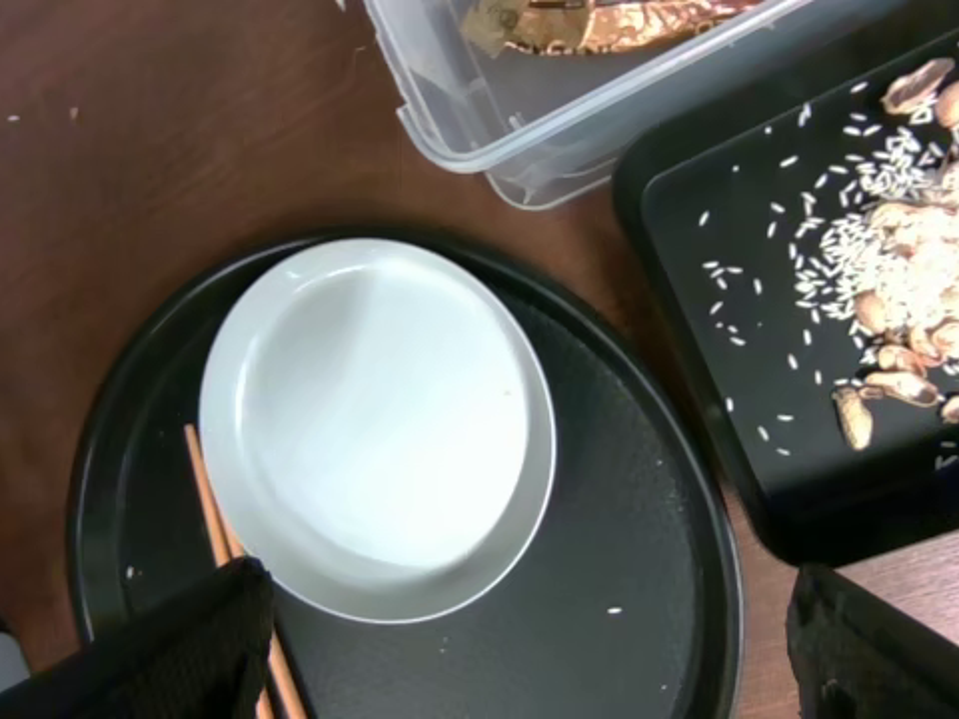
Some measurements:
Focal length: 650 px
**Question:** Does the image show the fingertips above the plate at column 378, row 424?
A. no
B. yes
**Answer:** A. no

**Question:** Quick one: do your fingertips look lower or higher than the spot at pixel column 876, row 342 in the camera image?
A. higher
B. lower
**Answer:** B. lower

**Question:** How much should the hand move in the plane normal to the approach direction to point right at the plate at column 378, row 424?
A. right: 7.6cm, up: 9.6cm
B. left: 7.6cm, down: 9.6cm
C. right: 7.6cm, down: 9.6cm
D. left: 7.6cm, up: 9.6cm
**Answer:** B. left: 7.6cm, down: 9.6cm

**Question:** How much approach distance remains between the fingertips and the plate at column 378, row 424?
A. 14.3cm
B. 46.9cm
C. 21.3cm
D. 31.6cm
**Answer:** C. 21.3cm

